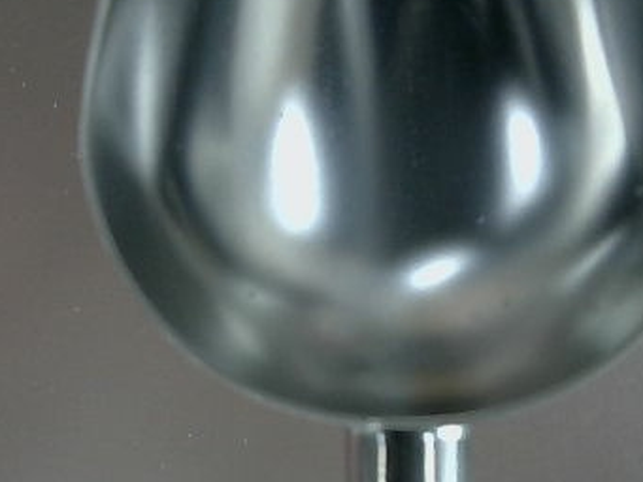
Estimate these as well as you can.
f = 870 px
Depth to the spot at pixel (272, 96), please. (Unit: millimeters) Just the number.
134
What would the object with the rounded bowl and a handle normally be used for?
Scooping or serving food
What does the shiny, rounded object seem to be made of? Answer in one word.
Metal
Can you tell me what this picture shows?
A close-up of a shiny silver scoop or large spoon, with part of its handle visible, against a plain brownish-grey surface.
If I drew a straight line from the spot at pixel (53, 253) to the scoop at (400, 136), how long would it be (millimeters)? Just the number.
234
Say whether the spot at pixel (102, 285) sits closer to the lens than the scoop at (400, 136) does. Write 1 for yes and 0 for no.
0
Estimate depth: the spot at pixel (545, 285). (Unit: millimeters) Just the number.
134
